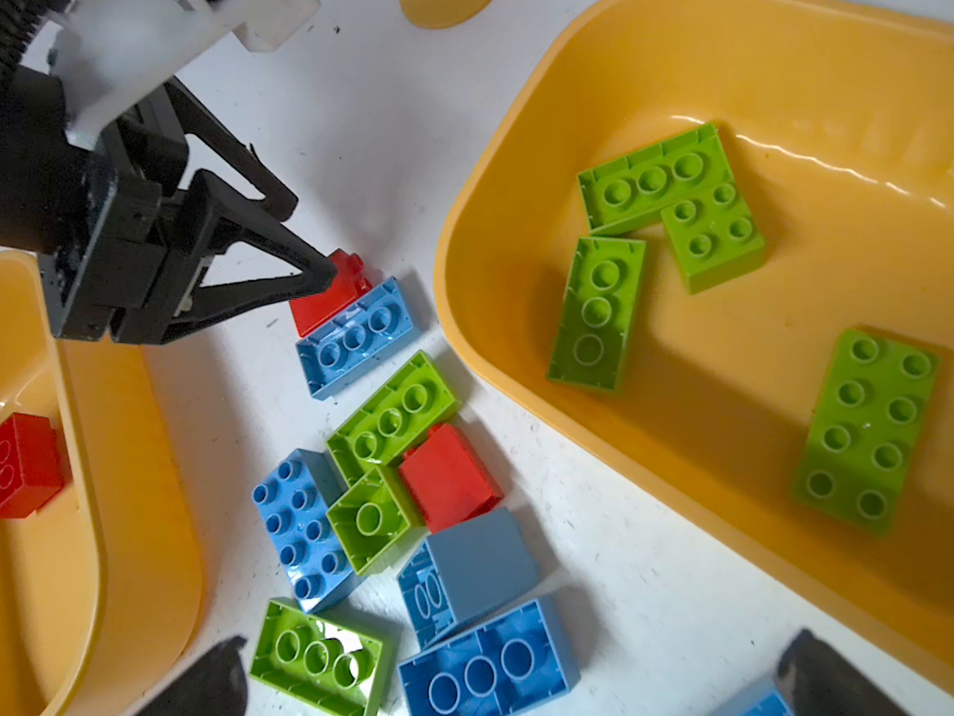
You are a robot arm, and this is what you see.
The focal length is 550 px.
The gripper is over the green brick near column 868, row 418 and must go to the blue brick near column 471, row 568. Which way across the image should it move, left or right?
Left.
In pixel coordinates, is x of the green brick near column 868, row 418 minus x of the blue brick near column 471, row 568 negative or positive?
Positive.
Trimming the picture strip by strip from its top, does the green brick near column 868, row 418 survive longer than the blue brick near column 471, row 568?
No.
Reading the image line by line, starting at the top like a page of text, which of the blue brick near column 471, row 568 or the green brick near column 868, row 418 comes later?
The blue brick.
